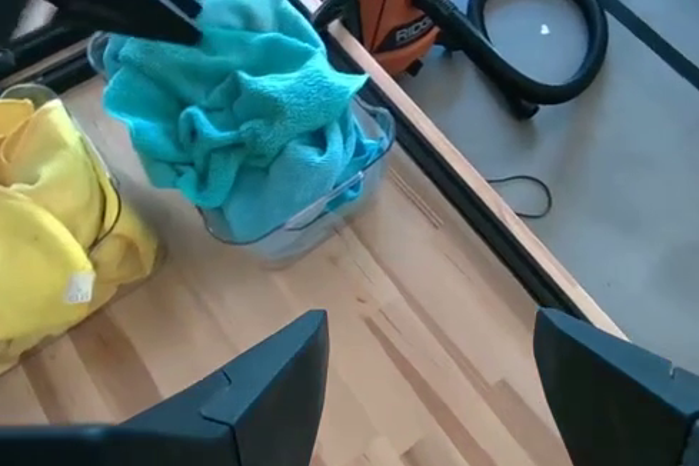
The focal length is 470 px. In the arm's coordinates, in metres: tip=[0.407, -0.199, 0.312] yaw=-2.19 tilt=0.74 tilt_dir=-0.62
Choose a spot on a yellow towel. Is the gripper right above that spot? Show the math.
Yellow towel: at (40, 242)
Spot straight below the gripper: (407, 406)
Offset right in the image: about -0.271 m
Offset up in the image: about 0.106 m
Image right, in the arm's axes = (cos(yaw), sin(yaw)) = (cos(-2.19), sin(-2.19)) = (-0.580, -0.814)
Image up, in the arm's axes = (-sin(yaw), cos(yaw)) = (0.814, -0.580)
Move = offset right * image right + offset up * image up = -0.271 * (-0.580, -0.814) + 0.106 * (0.814, -0.580) = (0.243, 0.159) m
Target = tip + move = (0.407, -0.199) + (0.243, 0.159) = (0.650, -0.040) m
Distance to move = sqrt(0.243^2 + 0.159^2) = 0.290 m
Lined up (within 0.02 m)? 0.290 >= 0.02, so no
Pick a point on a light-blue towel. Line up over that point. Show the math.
Light-blue towel: at (232, 106)
Spot straight below the gripper: (407, 406)
Offset right in the image: about -0.145 m
Offset up in the image: about 0.227 m
Image right, in the arm's axes = (cos(yaw), sin(yaw)) = (cos(-2.19), sin(-2.19)) = (-0.580, -0.814)
Image up, in the arm's axes = (-sin(yaw), cos(yaw)) = (0.814, -0.580)
Move = offset right * image right + offset up * image up = -0.145 * (-0.580, -0.814) + 0.227 * (0.814, -0.580) = (0.269, -0.014) m
Target = tip + move = (0.407, -0.199) + (0.269, -0.014) = (0.676, -0.213) m
Distance to move = sqrt(0.269^2 + (-0.014)^2) = 0.269 m
Lined up before the move (within 0.02 m)? 0.269 >= 0.02, so no
